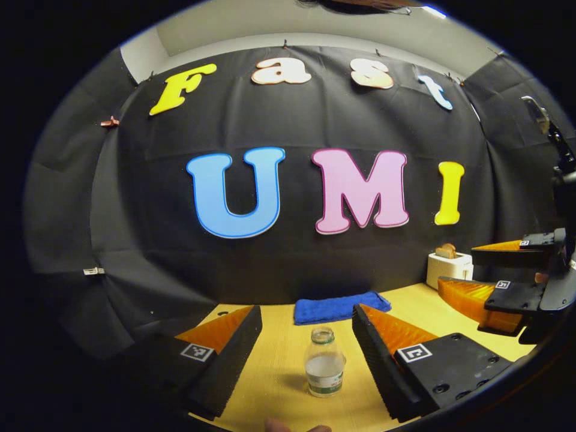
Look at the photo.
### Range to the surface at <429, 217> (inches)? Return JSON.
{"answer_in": 24.3}

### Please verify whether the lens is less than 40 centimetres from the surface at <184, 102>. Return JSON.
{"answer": false}

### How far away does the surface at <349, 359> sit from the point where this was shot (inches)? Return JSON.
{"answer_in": 13.0}

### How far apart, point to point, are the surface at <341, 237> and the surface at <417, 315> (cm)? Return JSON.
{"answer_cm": 41.4}

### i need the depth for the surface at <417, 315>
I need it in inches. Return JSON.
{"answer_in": 17.6}

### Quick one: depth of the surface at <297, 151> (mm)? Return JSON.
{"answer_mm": 591}

